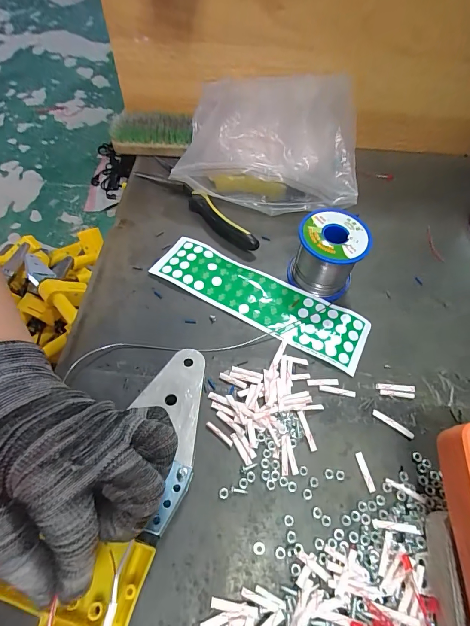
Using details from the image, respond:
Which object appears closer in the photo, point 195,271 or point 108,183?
point 195,271

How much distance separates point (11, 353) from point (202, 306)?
165 mm

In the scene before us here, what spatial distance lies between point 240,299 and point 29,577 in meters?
0.250

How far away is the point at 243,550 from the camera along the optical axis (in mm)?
236

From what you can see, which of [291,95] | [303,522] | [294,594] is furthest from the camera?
[291,95]

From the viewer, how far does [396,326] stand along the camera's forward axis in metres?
0.341

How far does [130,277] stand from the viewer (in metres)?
0.353

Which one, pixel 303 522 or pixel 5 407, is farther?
pixel 303 522

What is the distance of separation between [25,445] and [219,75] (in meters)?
0.452

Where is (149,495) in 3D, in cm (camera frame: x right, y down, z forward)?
(-4.3, 9.3, 17.3)

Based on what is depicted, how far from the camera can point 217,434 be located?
0.272 m

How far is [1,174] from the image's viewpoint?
162.9 centimetres

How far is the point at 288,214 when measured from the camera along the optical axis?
40.4cm

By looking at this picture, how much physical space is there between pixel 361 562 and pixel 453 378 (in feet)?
0.583

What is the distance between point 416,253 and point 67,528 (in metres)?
0.408

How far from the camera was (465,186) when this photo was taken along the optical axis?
0.467 m

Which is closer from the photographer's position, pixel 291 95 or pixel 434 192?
pixel 291 95

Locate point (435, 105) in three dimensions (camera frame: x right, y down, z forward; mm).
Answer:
(260, -270, 443)

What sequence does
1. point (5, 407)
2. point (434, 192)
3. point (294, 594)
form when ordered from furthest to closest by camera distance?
point (434, 192) > point (294, 594) > point (5, 407)

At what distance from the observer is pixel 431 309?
14.01 inches

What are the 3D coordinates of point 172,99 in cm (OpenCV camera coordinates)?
(-8.1, -27.7, 44.3)

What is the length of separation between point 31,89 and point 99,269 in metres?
2.392

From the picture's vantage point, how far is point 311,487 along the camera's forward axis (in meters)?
0.258
